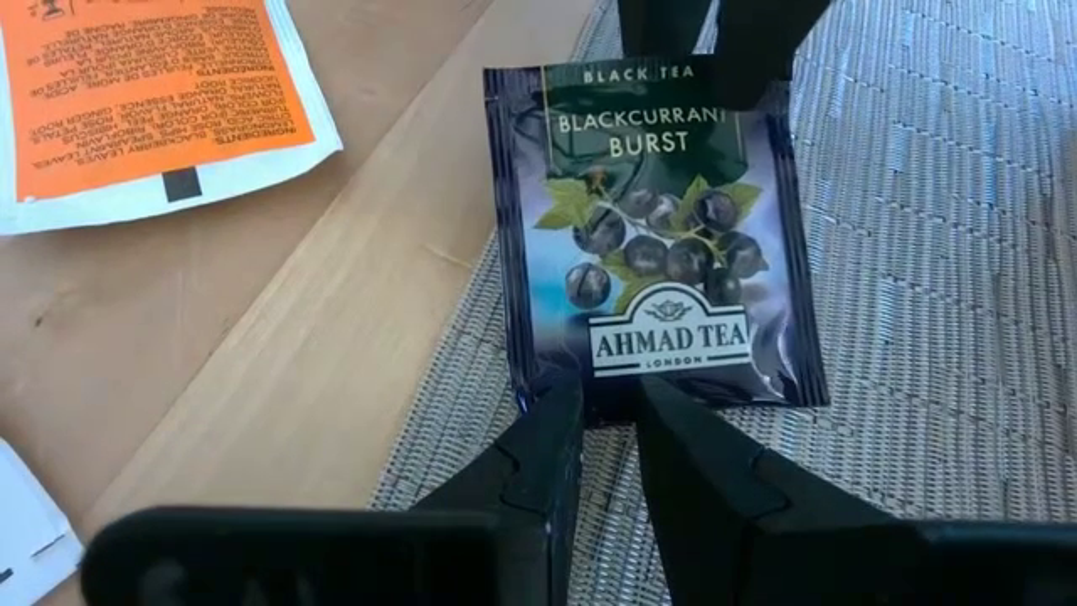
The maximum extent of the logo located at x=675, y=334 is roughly 3.2 cm.
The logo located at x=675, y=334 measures 1.7 cm across.
